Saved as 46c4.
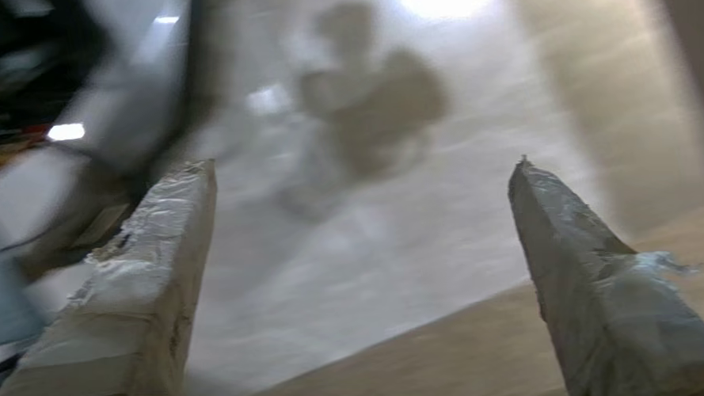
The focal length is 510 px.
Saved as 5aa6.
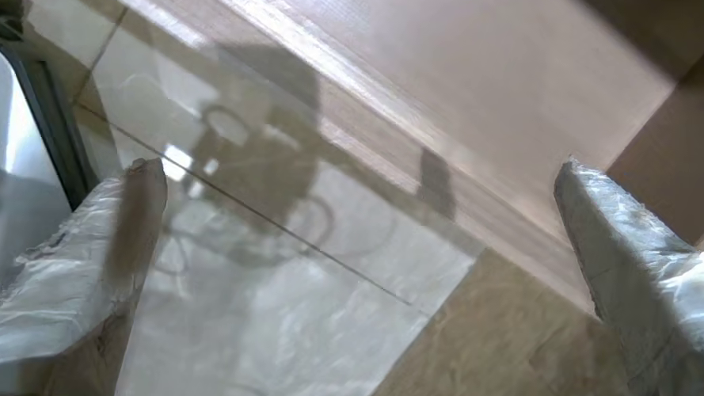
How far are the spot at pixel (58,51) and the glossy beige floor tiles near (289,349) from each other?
0.453 m.
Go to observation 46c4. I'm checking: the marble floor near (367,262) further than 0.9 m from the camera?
No.
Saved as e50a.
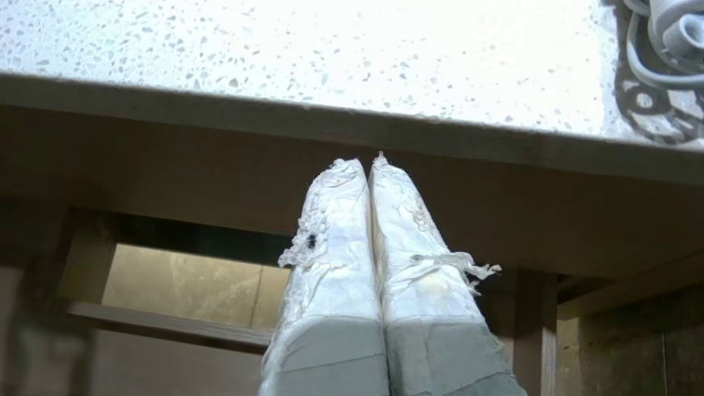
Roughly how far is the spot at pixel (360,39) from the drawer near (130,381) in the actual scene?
0.660 m.
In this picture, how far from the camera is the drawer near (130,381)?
0.741 m.
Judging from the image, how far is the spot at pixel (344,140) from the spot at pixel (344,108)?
0.023 m.
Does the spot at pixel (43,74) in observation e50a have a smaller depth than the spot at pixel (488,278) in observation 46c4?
Yes.
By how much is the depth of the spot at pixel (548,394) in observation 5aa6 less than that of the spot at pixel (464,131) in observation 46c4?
0.154 m.
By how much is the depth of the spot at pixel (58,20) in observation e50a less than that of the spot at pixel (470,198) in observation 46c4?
0.368 m.
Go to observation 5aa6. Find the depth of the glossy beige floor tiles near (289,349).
0.660 m.
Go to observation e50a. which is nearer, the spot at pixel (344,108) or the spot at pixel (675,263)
The spot at pixel (344,108).
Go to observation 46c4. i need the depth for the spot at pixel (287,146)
0.683 m.
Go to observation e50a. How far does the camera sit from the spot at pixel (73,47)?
0.314 m.
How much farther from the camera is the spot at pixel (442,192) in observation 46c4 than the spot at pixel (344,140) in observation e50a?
0.368 m.
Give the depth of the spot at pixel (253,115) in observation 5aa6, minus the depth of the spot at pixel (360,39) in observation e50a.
0.282 m.
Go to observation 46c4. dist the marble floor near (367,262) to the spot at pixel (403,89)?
0.243 m.
